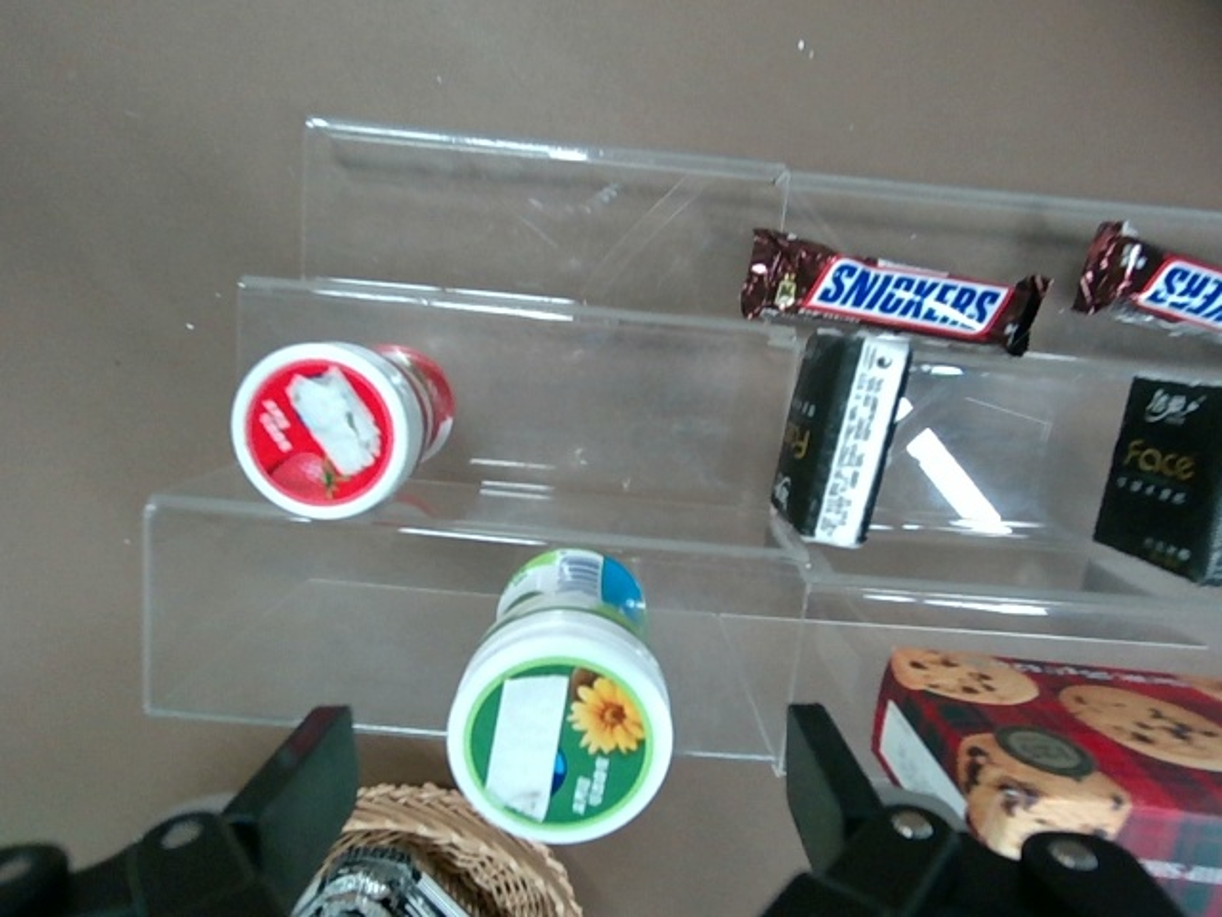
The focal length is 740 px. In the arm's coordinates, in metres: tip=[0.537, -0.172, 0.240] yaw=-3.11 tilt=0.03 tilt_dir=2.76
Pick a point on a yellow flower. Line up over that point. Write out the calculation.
Yellow flower: pixel (604, 715)
Where the gripper would land: (576, 671)
Gap right in the image ≈ 0.006 m
Gap up in the image ≈ -0.011 m
Image right, in the arm's axes = (cos(yaw), sin(yaw)) = (cos(-3.11), sin(-3.11)) = (-1.000, -0.032)
Image up, in the arm's axes = (-sin(yaw), cos(yaw)) = (0.032, -1.000)
Move = gap right × image right + gap up × image up = 0.006 × (-1.000, -0.032) + (-0.011) × (0.032, -1.000) = (-0.006, 0.011) m
Goal = tip + move = (0.537, -0.172) + (-0.006, 0.011) = (0.531, -0.161) m
Length of the move = √((-0.006)² + 0.011²) = 0.013 m
Lined up already (within 0.02 m)? 0.013 < 0.02, so yes
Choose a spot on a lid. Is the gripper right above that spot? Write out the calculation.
Lid: pixel (325, 421)
Where the gripper would land: (576, 671)
Gap right in the image ≈ -0.076 m
Gap up in the image ≈ 0.056 m
Image right, in the arm's axes = (cos(yaw), sin(yaw)) = (cos(-3.11), sin(-3.11)) = (-1.000, -0.032)
Image up, in the arm's axes = (-sin(yaw), cos(yaw)) = (0.032, -1.000)
Move = gap right × image right + gap up × image up = -0.076 × (-1.000, -0.032) + 0.056 × (0.032, -1.000) = (0.078, -0.054) m
Goal = tip + move = (0.537, -0.172) + (0.078, -0.054) = (0.615, -0.226) m
Length of the move = √(0.078² + (-0.054)²) = 0.095 m
Lined up (within 0.02 m)? 0.095 ≥ 0.02, so no
